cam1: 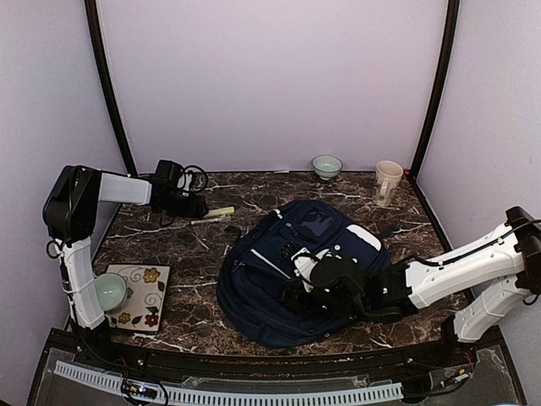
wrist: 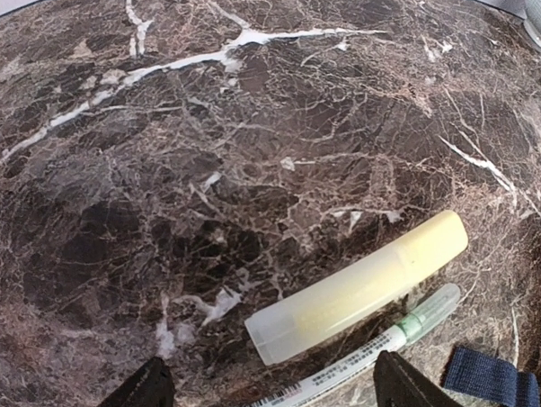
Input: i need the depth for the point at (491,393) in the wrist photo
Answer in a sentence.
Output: I'd estimate 4.7 inches.
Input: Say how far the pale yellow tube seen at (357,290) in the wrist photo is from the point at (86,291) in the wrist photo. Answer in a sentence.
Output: They're about 4.6 inches apart.
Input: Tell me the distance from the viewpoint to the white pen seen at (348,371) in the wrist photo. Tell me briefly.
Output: 4.6 inches from the camera.
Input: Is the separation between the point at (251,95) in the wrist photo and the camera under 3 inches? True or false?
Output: False.
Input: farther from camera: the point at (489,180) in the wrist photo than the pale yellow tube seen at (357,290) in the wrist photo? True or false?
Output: True.
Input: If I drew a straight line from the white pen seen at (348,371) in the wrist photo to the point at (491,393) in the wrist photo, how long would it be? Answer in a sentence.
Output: That's roughly 3.9 inches.
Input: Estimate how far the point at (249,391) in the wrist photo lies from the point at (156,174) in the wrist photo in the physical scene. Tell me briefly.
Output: Roughly 4.2 inches.
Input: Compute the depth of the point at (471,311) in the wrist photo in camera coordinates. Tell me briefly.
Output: Around 5.7 inches.
